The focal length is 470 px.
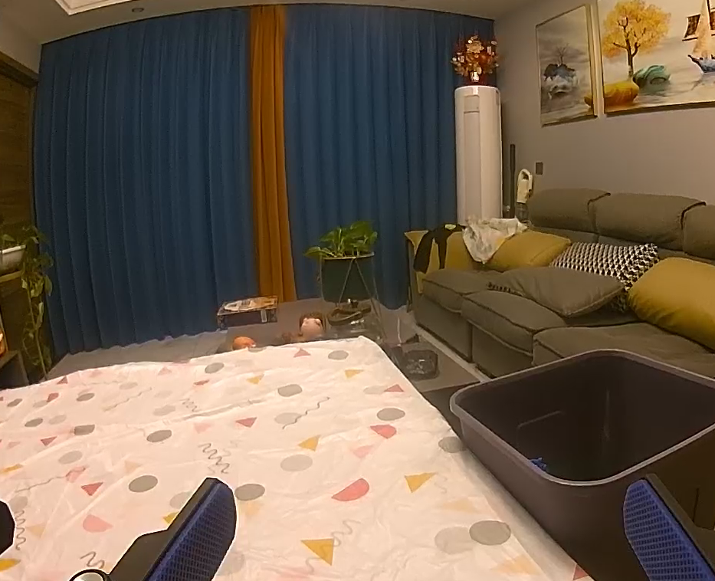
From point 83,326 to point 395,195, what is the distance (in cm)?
254.4

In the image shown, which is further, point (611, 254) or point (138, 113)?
point (138, 113)

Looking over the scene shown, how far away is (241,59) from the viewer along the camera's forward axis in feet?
10.251

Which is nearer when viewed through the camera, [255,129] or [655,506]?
[655,506]

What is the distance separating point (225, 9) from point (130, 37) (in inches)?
29.03

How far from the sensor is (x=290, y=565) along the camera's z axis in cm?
29.6

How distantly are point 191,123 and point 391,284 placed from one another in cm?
193.7

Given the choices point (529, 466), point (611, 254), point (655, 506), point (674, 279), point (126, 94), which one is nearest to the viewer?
point (655, 506)

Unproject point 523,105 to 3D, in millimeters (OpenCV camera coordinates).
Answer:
(1187, -1427, 3219)

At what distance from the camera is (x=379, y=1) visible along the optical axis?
125.88 inches

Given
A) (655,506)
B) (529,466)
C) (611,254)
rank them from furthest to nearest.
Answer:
(611,254)
(529,466)
(655,506)

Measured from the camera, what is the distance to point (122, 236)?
10.270 feet

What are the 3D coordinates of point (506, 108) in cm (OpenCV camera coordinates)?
(113.0, -149.1, 347.5)

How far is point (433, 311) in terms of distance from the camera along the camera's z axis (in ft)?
8.921

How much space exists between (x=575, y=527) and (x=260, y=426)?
0.362m

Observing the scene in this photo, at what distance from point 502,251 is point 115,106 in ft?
9.465

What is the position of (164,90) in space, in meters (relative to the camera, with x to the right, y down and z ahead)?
(-1.437, -1.480, 3.043)

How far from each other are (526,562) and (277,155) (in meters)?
3.310

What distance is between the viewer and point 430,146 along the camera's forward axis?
139.23 inches

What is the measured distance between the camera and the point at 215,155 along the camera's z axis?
10.504 feet

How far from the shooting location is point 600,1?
2215mm

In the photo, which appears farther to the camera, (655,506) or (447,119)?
(447,119)

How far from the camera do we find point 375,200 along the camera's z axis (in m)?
3.508
